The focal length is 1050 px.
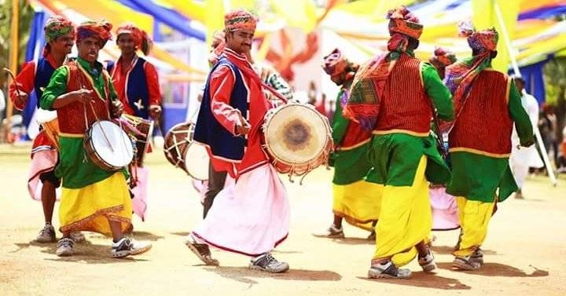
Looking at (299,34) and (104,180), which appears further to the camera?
(299,34)

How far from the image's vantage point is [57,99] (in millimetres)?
7527

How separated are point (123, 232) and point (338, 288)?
286 centimetres

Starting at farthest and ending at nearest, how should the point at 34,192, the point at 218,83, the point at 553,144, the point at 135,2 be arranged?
1. the point at 553,144
2. the point at 135,2
3. the point at 34,192
4. the point at 218,83

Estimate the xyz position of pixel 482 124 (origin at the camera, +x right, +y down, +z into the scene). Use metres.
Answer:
(1.48, -0.17, 7.80)

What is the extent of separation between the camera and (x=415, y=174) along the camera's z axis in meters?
7.07

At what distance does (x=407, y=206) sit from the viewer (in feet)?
23.2

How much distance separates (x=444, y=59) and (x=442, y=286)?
2804 millimetres

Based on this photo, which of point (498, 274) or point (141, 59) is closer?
point (498, 274)

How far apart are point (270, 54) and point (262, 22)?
8016mm

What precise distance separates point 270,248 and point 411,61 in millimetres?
1592

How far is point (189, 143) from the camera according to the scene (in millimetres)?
9477

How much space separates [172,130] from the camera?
9594 mm

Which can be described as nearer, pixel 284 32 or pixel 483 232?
pixel 483 232

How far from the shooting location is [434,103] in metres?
7.02

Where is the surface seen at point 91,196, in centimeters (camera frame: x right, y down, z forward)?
(-143, 36, 784)

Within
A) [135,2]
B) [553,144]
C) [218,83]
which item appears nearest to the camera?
[218,83]

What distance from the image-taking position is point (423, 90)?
710 cm

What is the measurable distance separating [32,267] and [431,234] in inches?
158

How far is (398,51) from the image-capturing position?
23.5 feet

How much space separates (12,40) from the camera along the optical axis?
2120 cm

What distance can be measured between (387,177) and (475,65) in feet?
4.23

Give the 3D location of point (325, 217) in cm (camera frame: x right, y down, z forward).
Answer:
(47, 76, 1145)
